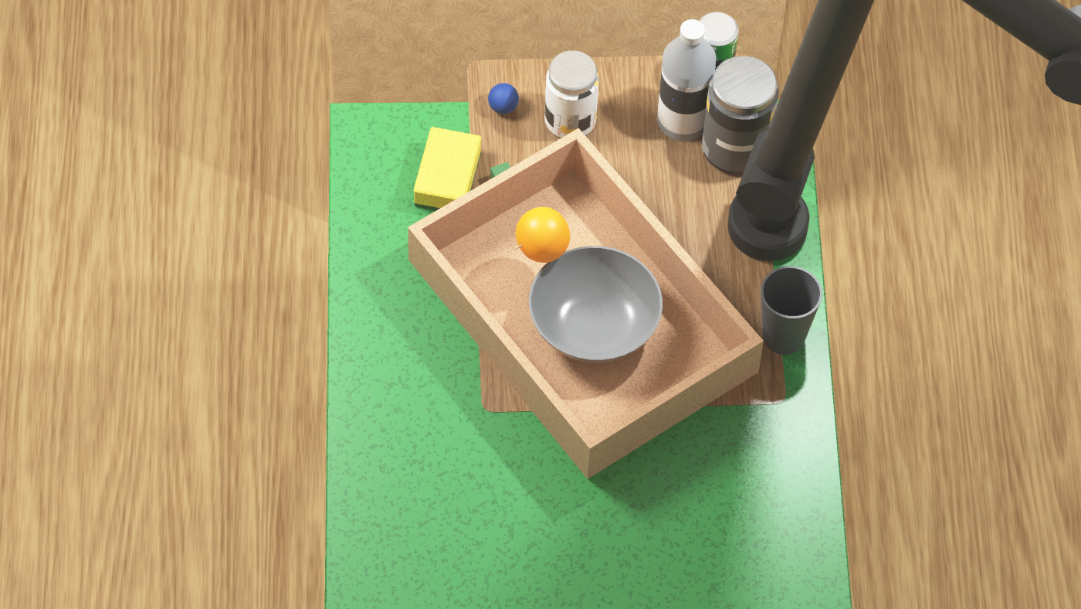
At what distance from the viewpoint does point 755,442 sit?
3896mm

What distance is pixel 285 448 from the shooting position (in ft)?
15.660

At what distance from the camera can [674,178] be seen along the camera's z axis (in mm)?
4095

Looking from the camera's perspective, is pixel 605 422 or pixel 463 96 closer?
pixel 605 422

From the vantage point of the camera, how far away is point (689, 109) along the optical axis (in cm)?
406.6

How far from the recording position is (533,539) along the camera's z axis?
12.533ft

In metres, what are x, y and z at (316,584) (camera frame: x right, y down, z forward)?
(-0.324, 0.405, 4.656)

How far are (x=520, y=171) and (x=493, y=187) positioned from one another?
0.131 ft

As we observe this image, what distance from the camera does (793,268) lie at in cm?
390.5

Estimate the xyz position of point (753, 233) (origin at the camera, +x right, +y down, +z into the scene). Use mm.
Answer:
(266, -88, 4012)

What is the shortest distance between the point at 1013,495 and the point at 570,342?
1.071 meters

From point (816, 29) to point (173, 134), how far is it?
5.483 feet

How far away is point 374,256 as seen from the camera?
4024 millimetres

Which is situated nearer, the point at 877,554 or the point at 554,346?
the point at 554,346

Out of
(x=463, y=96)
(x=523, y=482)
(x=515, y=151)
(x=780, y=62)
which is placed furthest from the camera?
(x=780, y=62)

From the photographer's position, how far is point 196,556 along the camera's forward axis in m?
4.675

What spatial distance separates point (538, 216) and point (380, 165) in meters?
0.274
